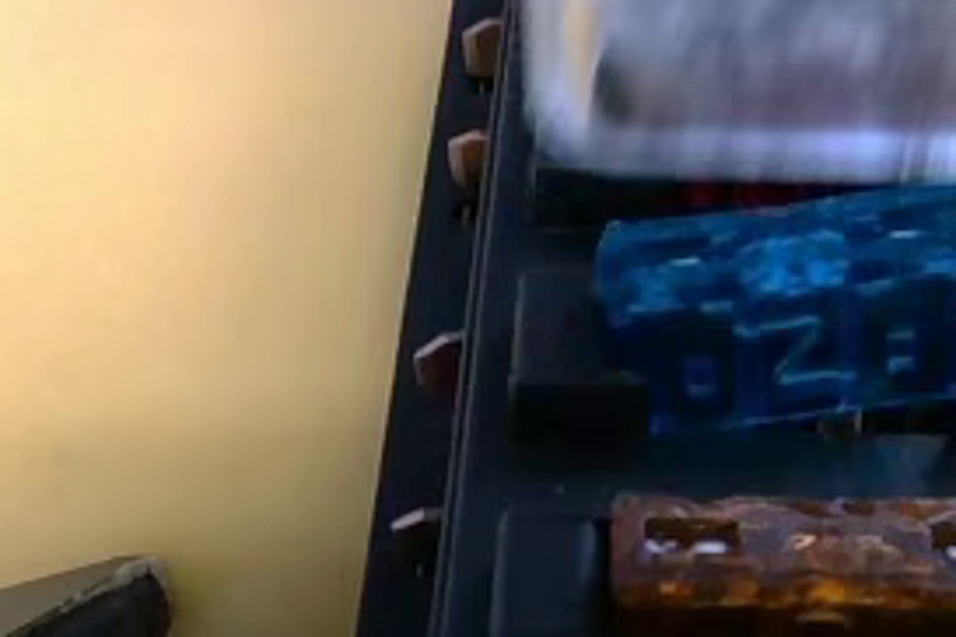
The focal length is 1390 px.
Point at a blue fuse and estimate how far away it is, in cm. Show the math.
Position in the image: (831, 306)
Edge pixels: (791, 207), (817, 416)
Apparent span = √((817 − 791)² + (416 − 207)²) = 211 px
Physical span ≈ 1.2 cm
Distance = focal length × physical span / apparent span = 1390 × 1.2 / 211 = 7.9 cm
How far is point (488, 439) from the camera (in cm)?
7.8
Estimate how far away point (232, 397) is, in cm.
11.0
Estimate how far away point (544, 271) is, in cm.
8.3
